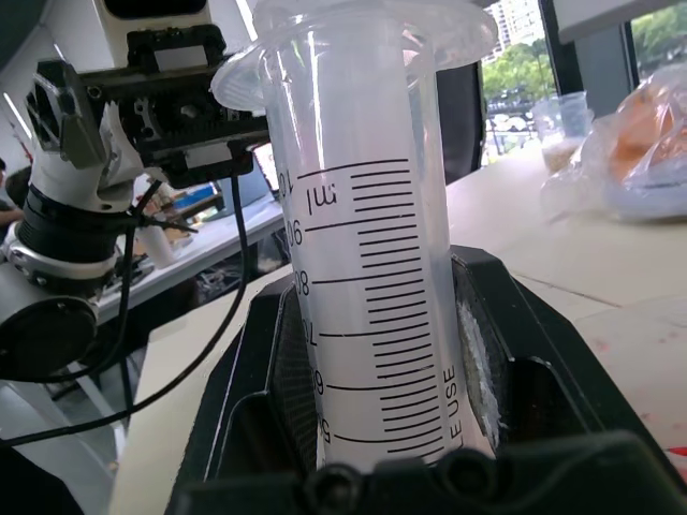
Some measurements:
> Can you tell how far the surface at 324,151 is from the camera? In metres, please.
0.074 metres
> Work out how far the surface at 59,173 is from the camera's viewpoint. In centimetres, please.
23.9 centimetres
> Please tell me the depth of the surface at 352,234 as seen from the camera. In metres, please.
0.073 metres
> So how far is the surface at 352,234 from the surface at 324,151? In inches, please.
0.6 inches
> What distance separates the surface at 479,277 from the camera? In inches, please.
2.9 inches
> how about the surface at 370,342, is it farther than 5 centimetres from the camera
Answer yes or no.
yes
